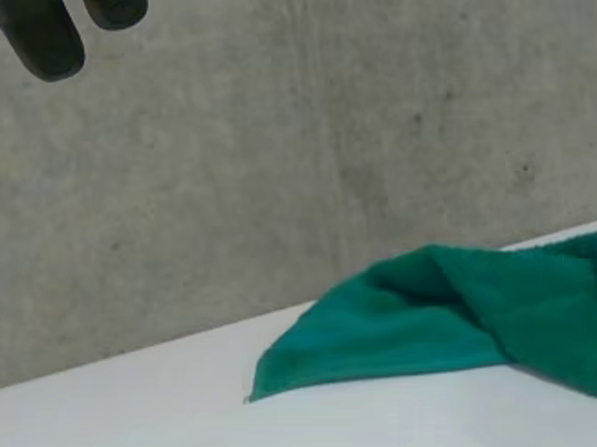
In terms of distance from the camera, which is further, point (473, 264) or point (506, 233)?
point (506, 233)

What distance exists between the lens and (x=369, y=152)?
0.701m

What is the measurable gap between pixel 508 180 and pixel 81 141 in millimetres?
425

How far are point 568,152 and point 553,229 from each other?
85mm

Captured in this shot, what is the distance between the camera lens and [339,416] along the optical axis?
491 millimetres

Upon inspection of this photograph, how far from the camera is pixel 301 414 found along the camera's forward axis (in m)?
0.501

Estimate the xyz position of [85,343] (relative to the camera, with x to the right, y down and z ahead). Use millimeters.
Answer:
(-194, 110, 664)

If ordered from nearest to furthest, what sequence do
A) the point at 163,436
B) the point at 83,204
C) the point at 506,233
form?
the point at 163,436, the point at 83,204, the point at 506,233

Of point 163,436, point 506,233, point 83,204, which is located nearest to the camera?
point 163,436

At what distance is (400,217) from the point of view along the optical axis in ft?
2.372

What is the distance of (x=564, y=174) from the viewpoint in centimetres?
76.5

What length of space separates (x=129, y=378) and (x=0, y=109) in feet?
0.818

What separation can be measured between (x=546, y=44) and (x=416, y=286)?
304 millimetres

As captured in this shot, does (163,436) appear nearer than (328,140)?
Yes

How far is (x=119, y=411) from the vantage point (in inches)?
22.05

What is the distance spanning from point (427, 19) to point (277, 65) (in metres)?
0.155

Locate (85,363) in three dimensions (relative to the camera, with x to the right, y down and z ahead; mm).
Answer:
(-195, 129, 666)

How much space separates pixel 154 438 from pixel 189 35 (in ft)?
1.116

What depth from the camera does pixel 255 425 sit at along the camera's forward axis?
49.8 centimetres

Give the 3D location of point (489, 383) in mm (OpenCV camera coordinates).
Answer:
(133, 112, 493)

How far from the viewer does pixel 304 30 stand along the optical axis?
0.661 metres

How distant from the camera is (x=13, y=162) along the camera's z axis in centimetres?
61.8

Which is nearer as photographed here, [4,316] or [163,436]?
[163,436]
